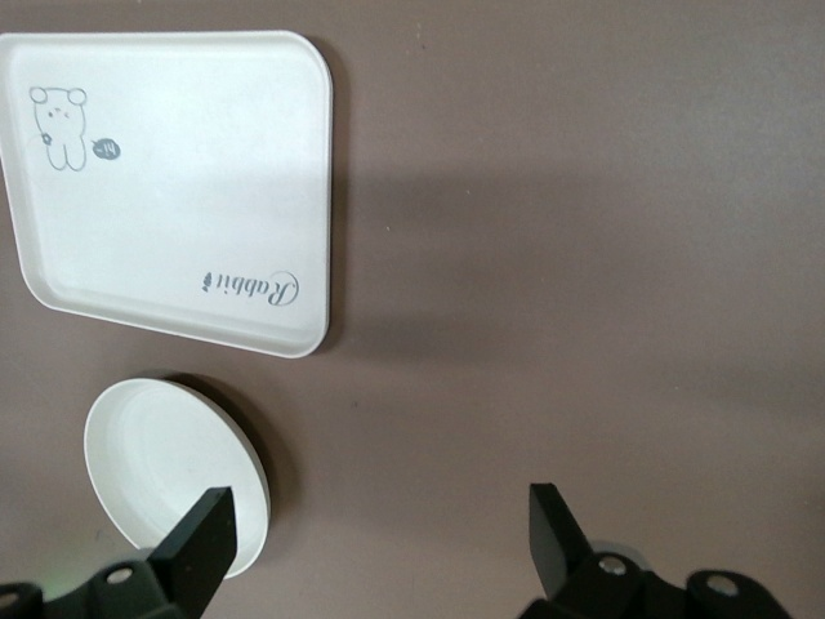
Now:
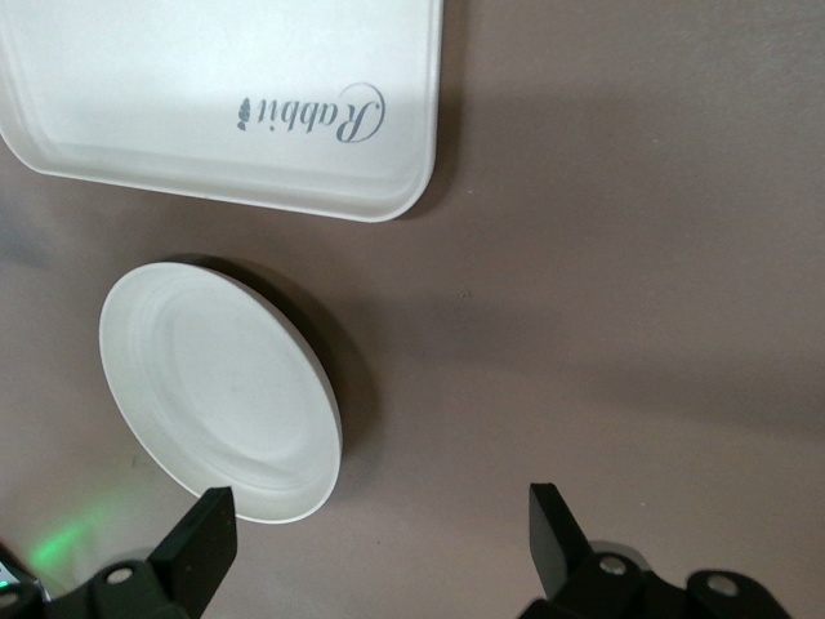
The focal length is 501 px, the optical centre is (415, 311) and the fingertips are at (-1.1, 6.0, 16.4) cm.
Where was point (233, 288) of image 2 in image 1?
[191, 396]
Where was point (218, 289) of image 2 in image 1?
[180, 397]
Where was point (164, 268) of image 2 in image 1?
[140, 382]
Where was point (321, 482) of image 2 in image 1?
[254, 544]
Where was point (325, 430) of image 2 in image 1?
[257, 502]
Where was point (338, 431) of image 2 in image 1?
[267, 502]
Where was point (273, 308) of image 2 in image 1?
[222, 411]
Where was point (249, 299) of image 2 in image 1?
[203, 404]
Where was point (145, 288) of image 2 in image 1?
[123, 396]
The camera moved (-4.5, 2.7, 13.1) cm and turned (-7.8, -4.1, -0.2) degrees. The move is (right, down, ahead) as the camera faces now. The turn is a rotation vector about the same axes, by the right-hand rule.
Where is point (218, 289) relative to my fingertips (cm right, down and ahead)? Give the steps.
In image 1: (180, 397)
Lens distortion: small
Without the rotation = (180, 397) rotated by (7.8, 4.1, 0.2) degrees = (225, 326)
Parallax in y = 326 - 289 = 37 px
Pixels from centre = 326 - 311 = 15 px
Depth = (focal length * move down - pixels from centre * move ahead) / parallax = (501 * 2.7 - 15 * 13.1) / 37 = (1352.7 - 196.5) / 37 = 1156.2 / 37 = 31.2 cm
Right of the camera = (x - centre x) * depth / focal length = (218 - 415) * 31.2 / 501 = -12.3 cm
Down from the camera = (y - centre y) * depth / focal length = (289 - 311) * 31.2 / 501 = -1.4 cm
From the fingertips = (right, down, depth) - fingertips = (-12.3, -1.4, 31.2) - (-1.1, 6.0, 16.4) = (-11.2, -7.4, 14.8) cm
If I closed now, would that point be between the fingertips? no
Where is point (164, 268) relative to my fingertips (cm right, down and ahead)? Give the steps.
In image 1: (140, 382)
Lens distortion: small
Without the rotation = (140, 382) rotated by (7.8, 4.1, 0.2) degrees = (187, 311)
Parallax in y = 311 - 268 = 43 px
Pixels from centre = 311 - 311 = 0 px
Depth = (focal length * move down - pixels from centre * move ahead) / parallax = (501 * 2.7 - 0 * 13.1) / 43 = (1352.7 - 0) / 43 = 1352.7 / 43 = 31.5 cm
Right of the camera ≈ -16.0 cm
Down from the camera ≈ -2.7 cm
From the fingertips = (right, down, depth) - fingertips = (-16.0, -2.7, 31.5) - (-1.1, 6.0, 16.4) = (-14.9, -8.7, 15.1) cm
If I closed now, would that point be between the fingertips? no
